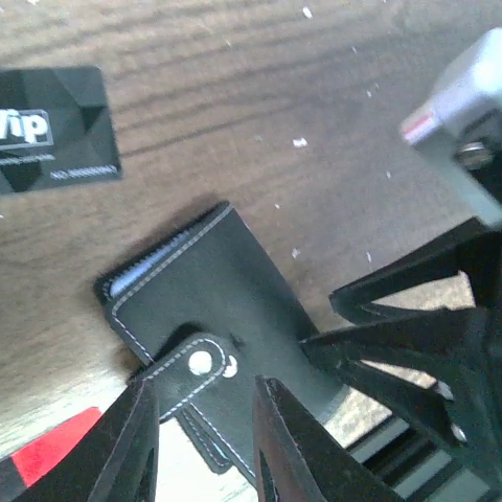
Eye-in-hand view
Operator: Euclidean distance, fingertips → the card holder at <210, 283>, in inches? Just the number.
Robot: 3.3
